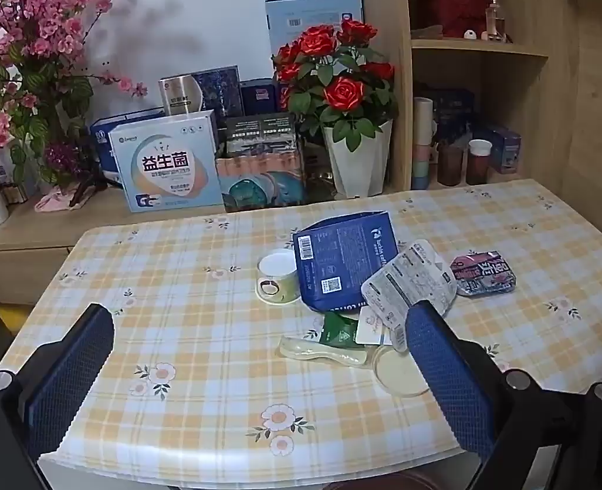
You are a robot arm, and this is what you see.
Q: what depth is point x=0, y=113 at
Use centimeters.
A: 59.3cm
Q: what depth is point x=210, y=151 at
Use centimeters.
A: 83.2cm
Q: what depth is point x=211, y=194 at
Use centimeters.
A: 89.7cm
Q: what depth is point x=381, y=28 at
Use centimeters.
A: 75.3cm
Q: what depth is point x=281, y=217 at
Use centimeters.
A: 78.6cm
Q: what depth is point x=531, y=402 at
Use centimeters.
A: 6.9cm
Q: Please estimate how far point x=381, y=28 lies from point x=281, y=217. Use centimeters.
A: 52.4cm
